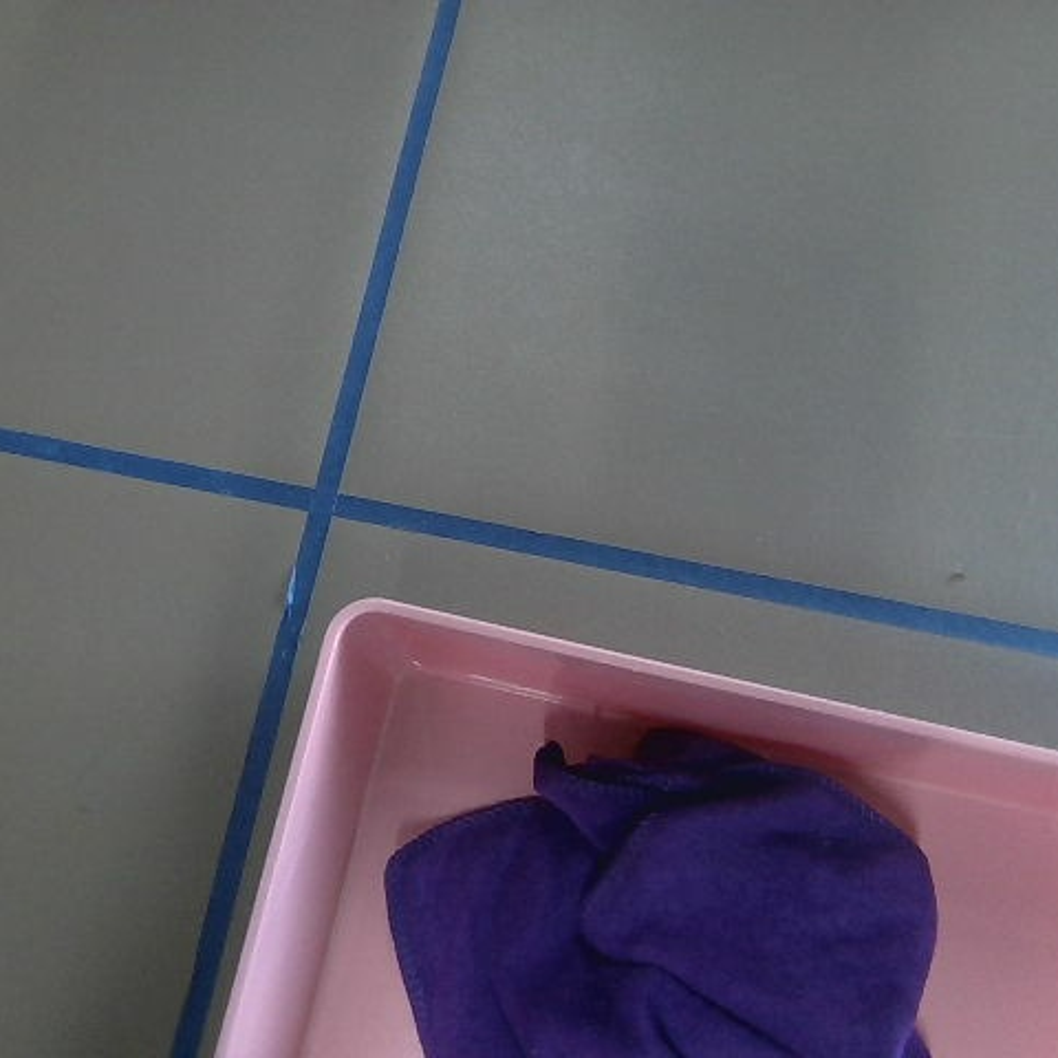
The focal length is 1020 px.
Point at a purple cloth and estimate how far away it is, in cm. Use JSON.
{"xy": [695, 898], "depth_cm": 35.8}
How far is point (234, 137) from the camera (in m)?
0.47
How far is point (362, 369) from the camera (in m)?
0.44
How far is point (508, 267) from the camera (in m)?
0.45
